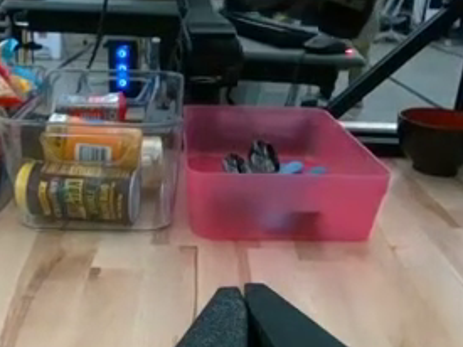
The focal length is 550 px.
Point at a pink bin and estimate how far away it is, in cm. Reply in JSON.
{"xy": [305, 206], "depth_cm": 49.4}
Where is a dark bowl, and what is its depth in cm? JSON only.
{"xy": [443, 137], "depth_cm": 64.5}
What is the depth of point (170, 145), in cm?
52.2
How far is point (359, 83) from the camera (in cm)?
72.3
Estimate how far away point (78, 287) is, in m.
0.420
